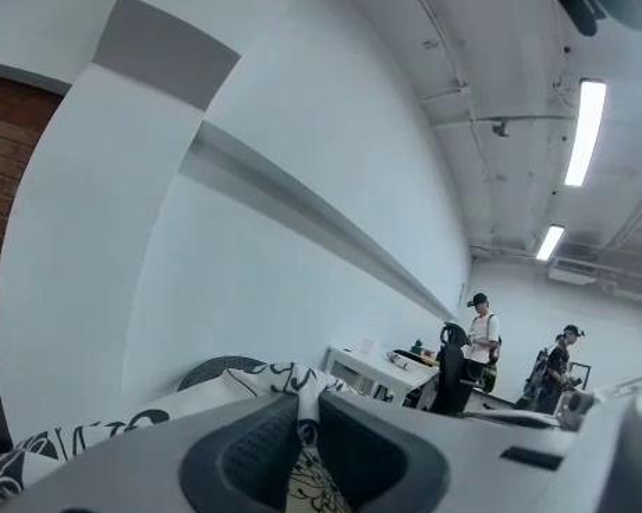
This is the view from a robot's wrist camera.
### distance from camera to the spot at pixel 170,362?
66 centimeters

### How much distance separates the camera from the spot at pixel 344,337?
145 centimeters

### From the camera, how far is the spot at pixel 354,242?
144 centimeters

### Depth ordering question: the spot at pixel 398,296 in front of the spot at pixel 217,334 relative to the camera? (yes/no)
No

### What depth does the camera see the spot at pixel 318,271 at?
121 centimeters

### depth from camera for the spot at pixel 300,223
110 centimeters

